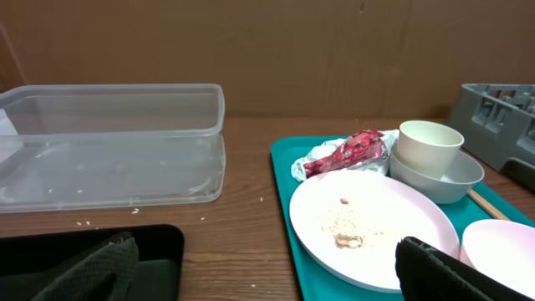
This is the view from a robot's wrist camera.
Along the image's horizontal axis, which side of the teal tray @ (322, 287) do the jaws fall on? left
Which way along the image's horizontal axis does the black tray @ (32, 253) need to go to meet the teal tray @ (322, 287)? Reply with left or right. right
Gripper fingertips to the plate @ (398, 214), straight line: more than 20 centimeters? yes
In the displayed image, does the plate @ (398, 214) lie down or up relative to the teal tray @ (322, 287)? up
